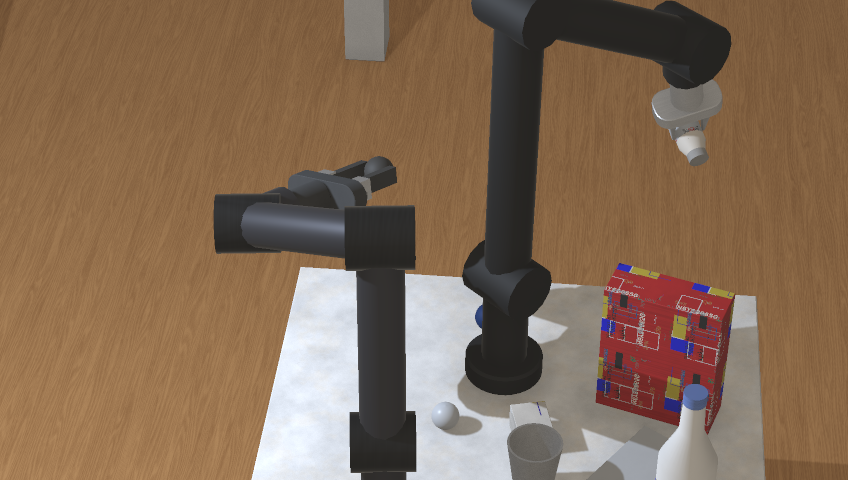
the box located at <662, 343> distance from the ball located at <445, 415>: 0.3 m
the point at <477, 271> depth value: 2.8 m
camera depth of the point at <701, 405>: 2.5 m
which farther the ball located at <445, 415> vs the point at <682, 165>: the point at <682, 165>
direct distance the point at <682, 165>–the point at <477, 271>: 1.8 m
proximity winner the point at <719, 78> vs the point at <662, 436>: the point at <662, 436>
